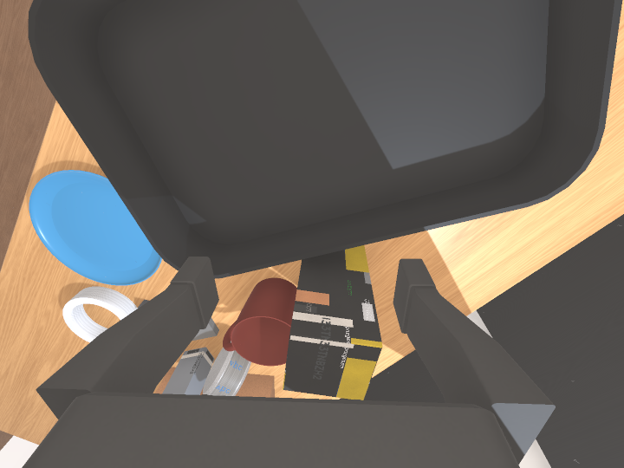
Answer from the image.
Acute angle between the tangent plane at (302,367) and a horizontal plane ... 0°
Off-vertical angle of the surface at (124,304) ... 0°
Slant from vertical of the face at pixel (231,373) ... 37°
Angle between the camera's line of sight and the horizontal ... 61°
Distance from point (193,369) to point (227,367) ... 8.1 cm
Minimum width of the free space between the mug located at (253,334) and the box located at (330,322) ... 1.0 cm
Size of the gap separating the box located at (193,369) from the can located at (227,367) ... 0.7 cm
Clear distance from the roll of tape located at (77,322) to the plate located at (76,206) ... 2.1 cm
